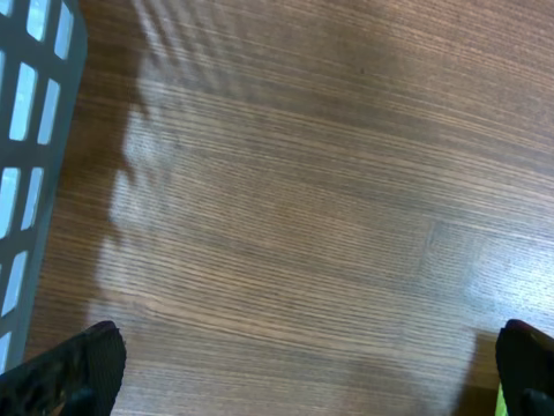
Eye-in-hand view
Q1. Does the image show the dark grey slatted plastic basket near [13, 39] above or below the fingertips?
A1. above

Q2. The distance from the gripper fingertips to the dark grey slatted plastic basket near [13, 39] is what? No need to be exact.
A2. 14 cm

